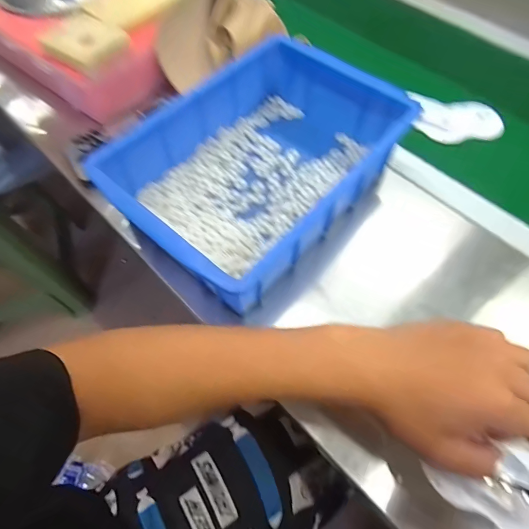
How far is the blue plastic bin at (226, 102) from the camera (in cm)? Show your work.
Endpoints: (349, 65), (165, 252)
True size ≈ 28.5 cm
Size in the image = √((349 - 165)² + (252 - 65)²) = 262 px
Focal length ≈ 370 px
Distance from the camera = focal length × true size / size in the image = 370 × 28.5 / 262 = 40.2 cm
